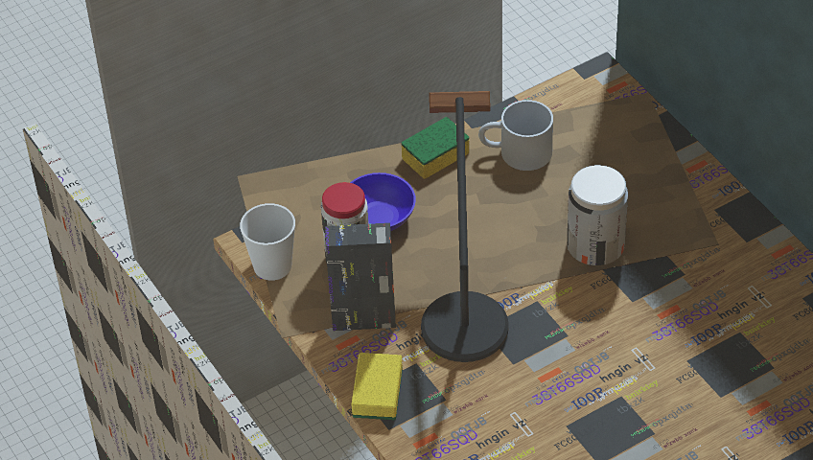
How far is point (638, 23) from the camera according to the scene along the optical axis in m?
3.61

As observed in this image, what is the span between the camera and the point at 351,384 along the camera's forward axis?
323.5 centimetres

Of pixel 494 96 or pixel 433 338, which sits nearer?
pixel 433 338

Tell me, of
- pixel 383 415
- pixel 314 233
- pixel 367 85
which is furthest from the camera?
pixel 367 85

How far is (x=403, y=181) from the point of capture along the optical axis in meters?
3.45

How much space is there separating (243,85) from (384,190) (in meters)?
0.42

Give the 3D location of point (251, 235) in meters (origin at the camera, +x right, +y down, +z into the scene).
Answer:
(-0.238, 0.008, 3.364)

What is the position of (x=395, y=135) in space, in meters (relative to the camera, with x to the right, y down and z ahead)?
(-0.020, -0.175, 4.072)

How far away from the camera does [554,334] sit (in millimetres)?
3285

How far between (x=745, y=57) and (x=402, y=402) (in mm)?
752

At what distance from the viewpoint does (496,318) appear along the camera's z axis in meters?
3.29

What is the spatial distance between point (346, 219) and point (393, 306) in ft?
0.48

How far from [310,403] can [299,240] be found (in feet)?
3.19

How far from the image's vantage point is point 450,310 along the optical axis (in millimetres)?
3298

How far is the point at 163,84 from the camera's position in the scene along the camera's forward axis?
3647mm

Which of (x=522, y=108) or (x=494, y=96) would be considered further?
(x=494, y=96)

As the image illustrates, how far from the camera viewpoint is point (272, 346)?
14.052 ft
